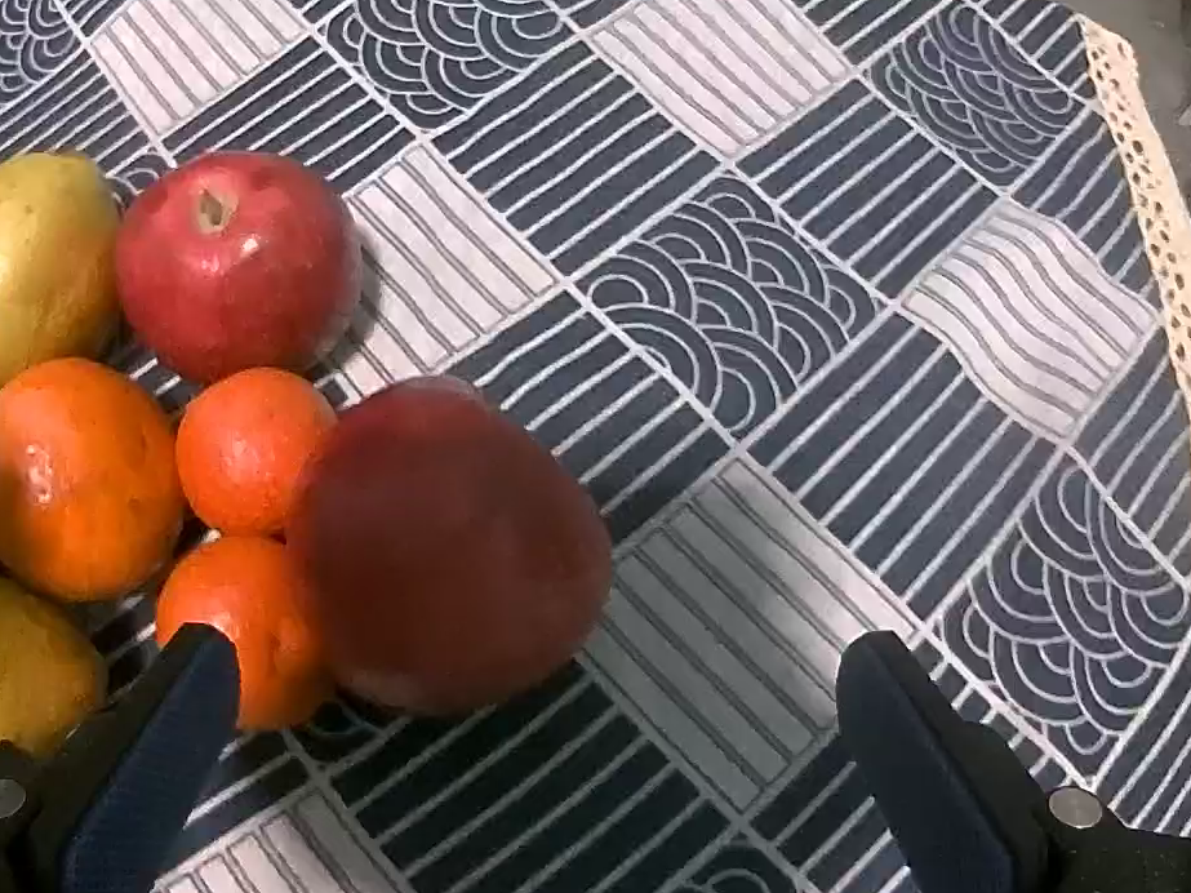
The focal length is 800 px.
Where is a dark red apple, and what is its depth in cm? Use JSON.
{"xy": [452, 558], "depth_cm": 14.6}
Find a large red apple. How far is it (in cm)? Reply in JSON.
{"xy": [236, 261], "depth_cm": 18.7}
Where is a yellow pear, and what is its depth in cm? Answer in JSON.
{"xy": [14, 261], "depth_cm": 18.2}
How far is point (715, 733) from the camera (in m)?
0.189
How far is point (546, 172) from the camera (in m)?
0.259
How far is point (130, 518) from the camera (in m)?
0.172
